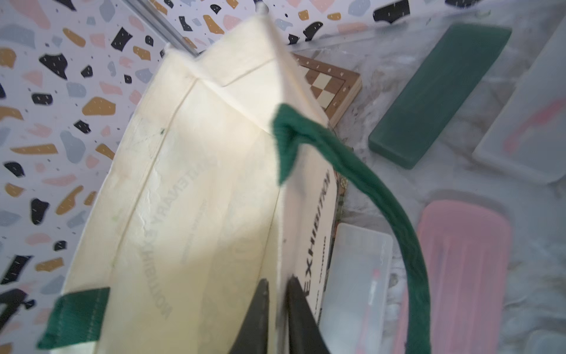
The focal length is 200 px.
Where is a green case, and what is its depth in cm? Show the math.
Location: (438, 94)
Edges: (416, 71), (461, 105)
Apparent size = √((461 - 416)² + (105 - 71)²) = 56 px
Physical size ≈ 7.2 cm
Distance from the camera = focal length · physical size / apparent size = 200 · 7.2 / 56 = 25.7 cm
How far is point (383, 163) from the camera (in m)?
0.29
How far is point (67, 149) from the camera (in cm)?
42.4
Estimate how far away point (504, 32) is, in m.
0.25
